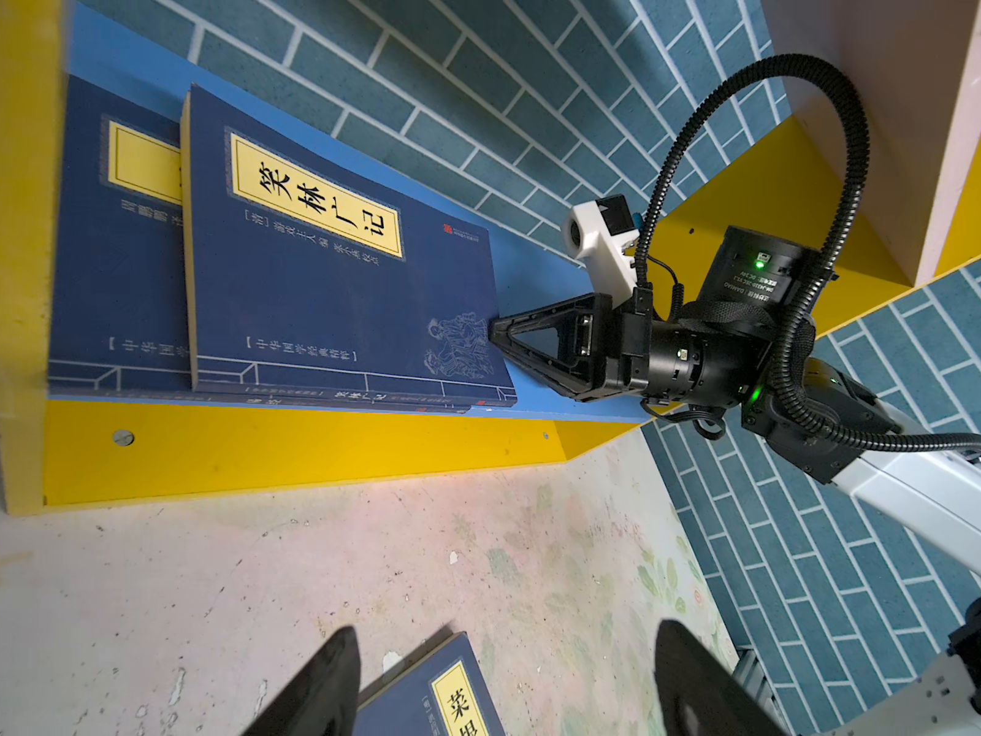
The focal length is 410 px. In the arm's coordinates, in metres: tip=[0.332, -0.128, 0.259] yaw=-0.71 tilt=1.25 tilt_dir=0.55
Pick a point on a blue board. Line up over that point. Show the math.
Blue board: pixel (127, 65)
Going straight down, the gripper lands at: (209, 710)
Offset right in the image ≈ -0.163 m
Offset up in the image ≈ 0.234 m
Image right, in the arm's axes = (cos(yaw), sin(yaw)) = (cos(-0.71), sin(-0.71)) = (0.758, -0.652)
Image up, in the arm's axes = (-sin(yaw), cos(yaw)) = (0.652, 0.758)
Move = offset right × image right + offset up × image up = -0.163 × (0.758, -0.652) + 0.234 × (0.652, 0.758) = (0.029, 0.284) m
Target = tip + move = (0.332, -0.128) + (0.029, 0.284) = (0.361, 0.156) m
Distance to move = √(0.029² + 0.284²) = 0.285 m
Already lined up (within 0.02 m)? 0.285 ≥ 0.02, so no
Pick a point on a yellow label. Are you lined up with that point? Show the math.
Yellow label: pixel (271, 182)
Going straight down, the gripper lands at: (209, 710)
Offset right in the image ≈ -0.089 m (measured parallel to the ground, though from here the point appears right of the landing spot)
Offset up in the image ≈ 0.188 m
Image right, in the arm's axes = (cos(yaw), sin(yaw)) = (cos(-0.71), sin(-0.71)) = (0.758, -0.652)
Image up, in the arm's axes = (-sin(yaw), cos(yaw)) = (0.652, 0.758)
Move = offset right × image right + offset up × image up = -0.089 × (0.758, -0.652) + 0.188 × (0.652, 0.758) = (0.055, 0.201) m
Target = tip + move = (0.332, -0.128) + (0.055, 0.201) = (0.387, 0.073) m
Distance to move = √(0.055² + 0.201²) = 0.208 m
Lined up (within 0.02 m)? 0.208 ≥ 0.02, so no
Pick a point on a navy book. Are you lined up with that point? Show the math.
Navy book: pixel (344, 297)
Going straight down, the gripper lands at: (209, 710)
Offset right in the image ≈ -0.039 m (measured parallel to the ground, though from here the point appears right of the landing spot)
Offset up in the image ≈ 0.154 m
Image right, in the arm's axes = (cos(yaw), sin(yaw)) = (cos(-0.71), sin(-0.71)) = (0.758, -0.652)
Image up, in the arm's axes = (-sin(yaw), cos(yaw)) = (0.652, 0.758)
Move = offset right × image right + offset up × image up = -0.039 × (0.758, -0.652) + 0.154 × (0.652, 0.758) = (0.071, 0.142) m
Target = tip + move = (0.332, -0.128) + (0.071, 0.142) = (0.403, 0.014) m
Distance to move = √(0.071² + 0.142²) = 0.159 m
Lined up (within 0.02 m)? 0.159 ≥ 0.02, so no
